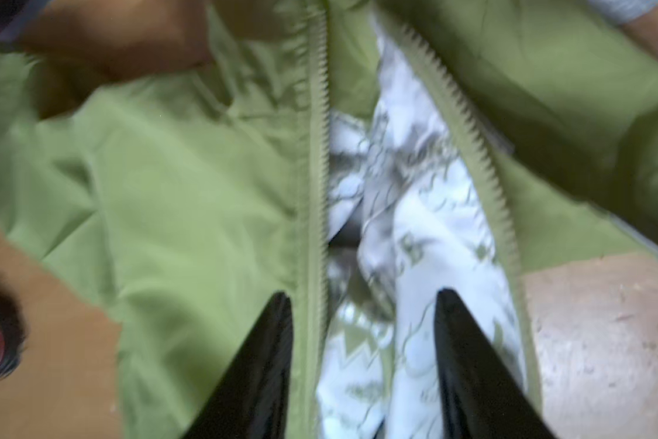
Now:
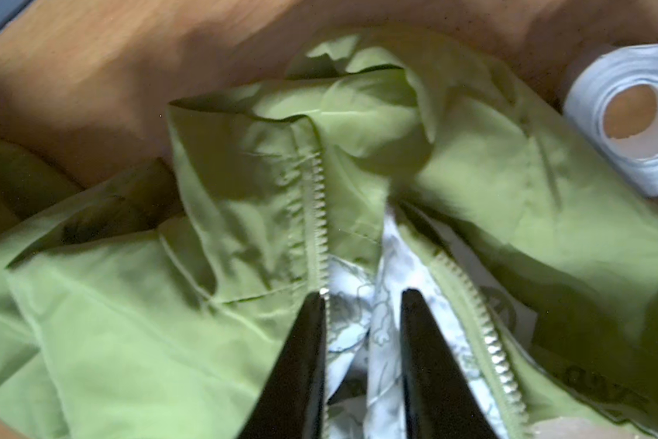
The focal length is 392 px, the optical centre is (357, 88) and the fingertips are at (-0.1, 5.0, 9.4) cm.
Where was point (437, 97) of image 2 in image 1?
out of view
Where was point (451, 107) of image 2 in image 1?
out of view
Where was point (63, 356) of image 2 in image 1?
[111, 186]
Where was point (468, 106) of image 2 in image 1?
out of view
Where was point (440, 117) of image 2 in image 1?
out of view
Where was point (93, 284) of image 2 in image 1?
[136, 106]
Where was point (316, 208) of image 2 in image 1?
[319, 51]
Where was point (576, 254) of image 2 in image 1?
[552, 86]
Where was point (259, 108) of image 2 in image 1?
out of view
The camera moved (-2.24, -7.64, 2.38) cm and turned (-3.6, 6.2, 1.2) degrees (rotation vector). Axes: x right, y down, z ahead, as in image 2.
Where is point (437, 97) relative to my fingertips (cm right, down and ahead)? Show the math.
Same point in image 1: out of view, so can't triangulate
Depth by eye ≈ 13.2 cm
Right of the camera = (x - centre x) * depth / focal length = (437 - 357) * 13.2 / 392 = 2.7 cm
Down from the camera = (y - centre y) * depth / focal length = (97 - 88) * 13.2 / 392 = 0.3 cm
From the fingertips = (right, down, depth) - fingertips = (2.7, 0.3, 13.2) - (-0.1, 5.0, 9.4) = (2.8, -4.7, 3.8) cm
Would closing now pinch that exact spot? no
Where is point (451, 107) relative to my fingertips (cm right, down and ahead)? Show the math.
Same point in image 1: out of view, so can't triangulate
Depth by eye ≈ 13.3 cm
Right of the camera = (x - centre x) * depth / focal length = (451 - 357) * 13.3 / 392 = 3.2 cm
Down from the camera = (y - centre y) * depth / focal length = (107 - 88) * 13.3 / 392 = 0.6 cm
From the fingertips = (right, down, depth) - fingertips = (3.2, 0.6, 13.3) - (-0.1, 5.0, 9.4) = (3.3, -4.4, 3.9) cm
Would closing now pinch that exact spot? no
